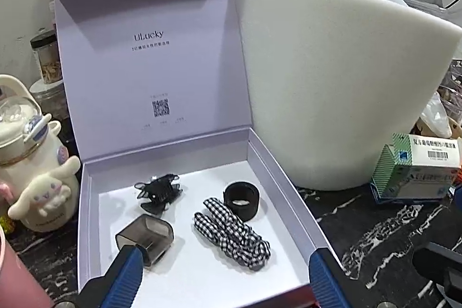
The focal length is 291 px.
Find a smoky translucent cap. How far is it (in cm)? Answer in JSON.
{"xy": [145, 238], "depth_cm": 27.7}
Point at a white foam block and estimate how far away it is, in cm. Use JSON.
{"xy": [338, 80], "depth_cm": 28.0}
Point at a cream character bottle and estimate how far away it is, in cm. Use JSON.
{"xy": [30, 156], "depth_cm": 25.3}
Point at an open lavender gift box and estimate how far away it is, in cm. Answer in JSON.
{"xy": [286, 195], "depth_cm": 31.5}
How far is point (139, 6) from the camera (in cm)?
29.6
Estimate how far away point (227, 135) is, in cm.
37.3
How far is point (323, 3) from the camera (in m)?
0.235
